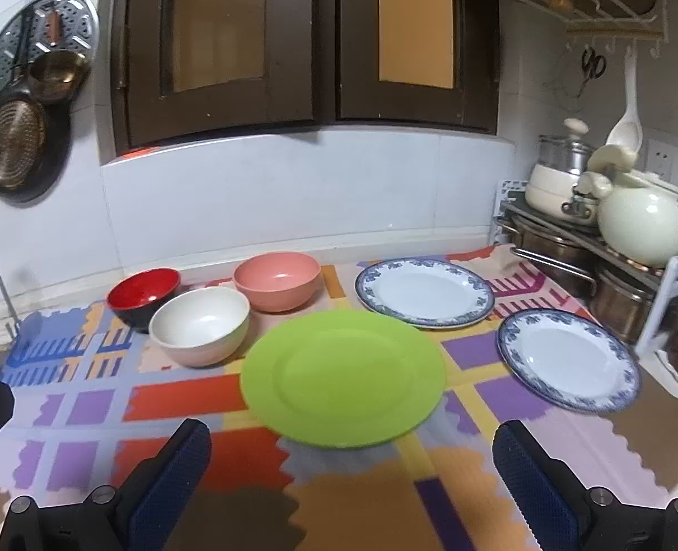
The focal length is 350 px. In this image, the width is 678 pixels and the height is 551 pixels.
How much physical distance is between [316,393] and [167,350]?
17.3 cm

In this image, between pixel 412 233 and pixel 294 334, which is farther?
pixel 412 233

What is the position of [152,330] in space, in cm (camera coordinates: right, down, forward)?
(-22.3, 5.9, 36.5)

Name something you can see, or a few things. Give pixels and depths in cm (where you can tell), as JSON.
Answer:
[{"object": "green plate", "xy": [343, 375], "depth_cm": 36.4}, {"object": "cream kettle", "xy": [641, 228], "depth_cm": 32.5}, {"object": "white bowl", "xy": [200, 325], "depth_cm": 43.6}, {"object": "red bowl", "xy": [143, 294]}, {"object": "pink bowl", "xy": [277, 280]}]

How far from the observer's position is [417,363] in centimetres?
36.7

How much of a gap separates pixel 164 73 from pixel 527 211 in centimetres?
67.9

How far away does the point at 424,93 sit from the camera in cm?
59.3

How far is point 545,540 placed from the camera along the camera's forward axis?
0.178 feet

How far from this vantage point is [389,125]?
0.593m

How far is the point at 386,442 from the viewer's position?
284 millimetres

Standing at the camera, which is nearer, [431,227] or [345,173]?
[345,173]

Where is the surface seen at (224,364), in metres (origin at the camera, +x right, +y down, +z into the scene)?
(-0.139, 0.104, 0.391)

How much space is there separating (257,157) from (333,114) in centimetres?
16.6

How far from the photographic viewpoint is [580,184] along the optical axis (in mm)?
424

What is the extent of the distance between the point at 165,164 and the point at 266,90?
0.630 ft

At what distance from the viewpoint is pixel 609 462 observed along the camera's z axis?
0.735 feet

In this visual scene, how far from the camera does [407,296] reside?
520 mm

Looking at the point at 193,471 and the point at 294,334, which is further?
the point at 294,334
